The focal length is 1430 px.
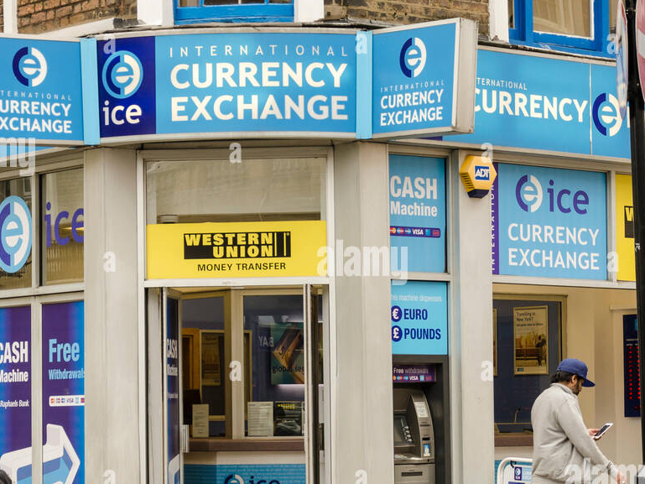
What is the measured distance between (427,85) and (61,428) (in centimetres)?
420

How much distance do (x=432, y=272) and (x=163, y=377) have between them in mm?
2423

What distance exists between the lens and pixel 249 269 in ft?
38.4

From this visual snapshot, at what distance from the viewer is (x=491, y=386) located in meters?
12.2

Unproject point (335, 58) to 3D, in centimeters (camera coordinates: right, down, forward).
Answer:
(10, -148, 1166)

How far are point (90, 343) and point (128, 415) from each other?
2.22 ft

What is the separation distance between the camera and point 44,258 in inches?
496

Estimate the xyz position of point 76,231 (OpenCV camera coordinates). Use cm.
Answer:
(-209, -8, 1229)

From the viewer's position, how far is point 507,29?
12.7 metres

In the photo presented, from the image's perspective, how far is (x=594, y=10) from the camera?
45.1ft

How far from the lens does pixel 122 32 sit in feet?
38.9

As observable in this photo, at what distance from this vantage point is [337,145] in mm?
11842

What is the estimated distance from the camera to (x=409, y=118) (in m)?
11.4

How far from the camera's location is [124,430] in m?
11.6

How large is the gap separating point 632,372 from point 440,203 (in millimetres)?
3305

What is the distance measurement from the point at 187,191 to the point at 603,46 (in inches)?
174

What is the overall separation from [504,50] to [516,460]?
140 inches

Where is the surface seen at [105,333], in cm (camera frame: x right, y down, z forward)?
(-176, 74, 1166)
